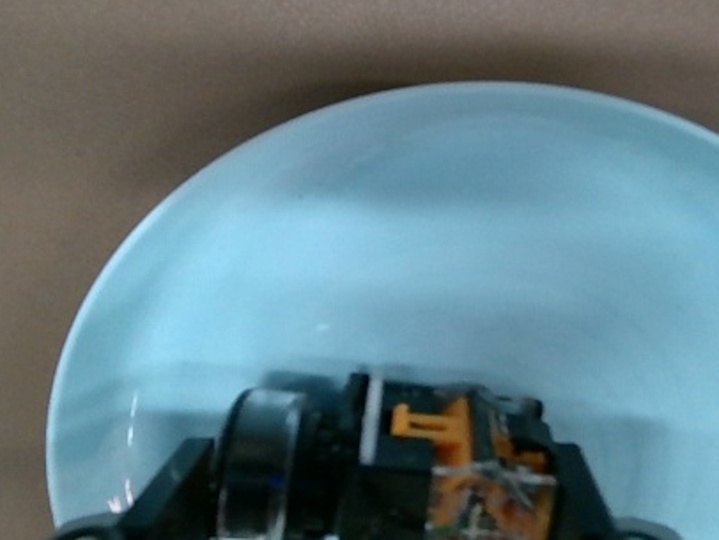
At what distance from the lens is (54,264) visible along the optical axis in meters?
0.156

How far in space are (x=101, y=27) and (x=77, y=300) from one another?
6.0cm

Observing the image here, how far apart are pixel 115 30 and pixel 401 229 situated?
67mm

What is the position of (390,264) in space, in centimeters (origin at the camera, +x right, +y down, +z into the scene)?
(0.7, -0.1, 14.2)

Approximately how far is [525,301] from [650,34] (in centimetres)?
5.8

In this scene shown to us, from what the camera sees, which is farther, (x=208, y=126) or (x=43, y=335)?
(x=43, y=335)

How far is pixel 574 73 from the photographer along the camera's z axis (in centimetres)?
12.6

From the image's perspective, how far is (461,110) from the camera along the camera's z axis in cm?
12.1

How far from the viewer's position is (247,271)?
146mm

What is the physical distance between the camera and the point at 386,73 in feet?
0.429

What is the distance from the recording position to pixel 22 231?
0.504ft

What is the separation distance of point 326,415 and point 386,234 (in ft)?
0.132

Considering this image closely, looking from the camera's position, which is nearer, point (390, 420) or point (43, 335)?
point (390, 420)

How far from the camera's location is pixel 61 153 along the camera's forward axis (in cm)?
14.6

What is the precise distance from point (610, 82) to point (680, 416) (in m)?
0.075

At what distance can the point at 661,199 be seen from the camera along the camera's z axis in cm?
12.4

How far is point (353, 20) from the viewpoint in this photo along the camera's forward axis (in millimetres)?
128

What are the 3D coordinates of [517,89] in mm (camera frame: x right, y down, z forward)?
(27, -31, 114)

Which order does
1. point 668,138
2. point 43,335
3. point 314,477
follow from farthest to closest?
point 43,335, point 314,477, point 668,138

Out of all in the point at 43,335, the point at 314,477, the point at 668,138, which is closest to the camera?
the point at 668,138

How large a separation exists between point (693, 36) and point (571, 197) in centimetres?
3.8

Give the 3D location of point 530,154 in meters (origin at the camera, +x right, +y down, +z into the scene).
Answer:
(0.033, -0.022, 0.127)
